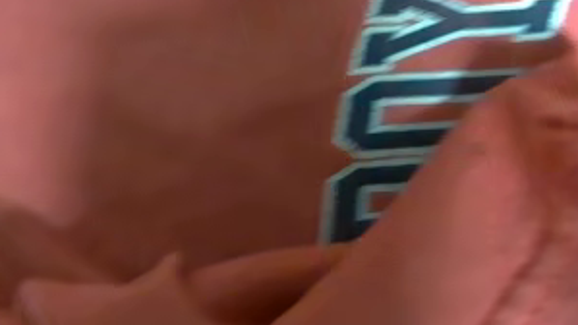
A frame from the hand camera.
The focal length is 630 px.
Prompt: how far is the surface at column 470, row 227 from the surface at column 205, row 134 in real life
Response: 6.0 centimetres

Prompt: What's the camera depth reading for the surface at column 205, row 134?
Response: 14.4 centimetres

Prompt: Give the 3D distance separating the surface at column 35, row 271 and the surface at column 29, row 51.
Response: 5.1 centimetres

Prompt: Give me the direct distance from the surface at column 490, row 4 to the surface at column 319, row 171.
Response: 5.5 centimetres

Prompt: Does the surface at column 35, row 271 fall at a range of less than 20 centimetres from the camera? Yes or no?
Response: yes

Prompt: How far does the surface at column 490, row 4 lie from the point of view of this shot?
Response: 14.7 centimetres

